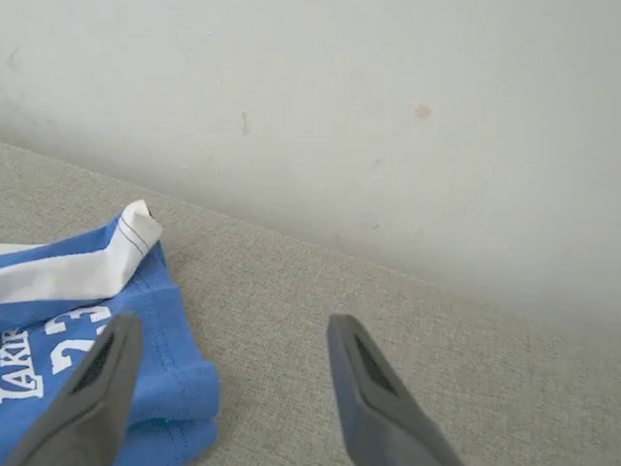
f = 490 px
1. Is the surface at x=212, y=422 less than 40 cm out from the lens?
yes
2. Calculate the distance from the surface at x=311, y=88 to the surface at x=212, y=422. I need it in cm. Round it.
approximately 23 cm
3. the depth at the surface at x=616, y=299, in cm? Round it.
approximately 39 cm
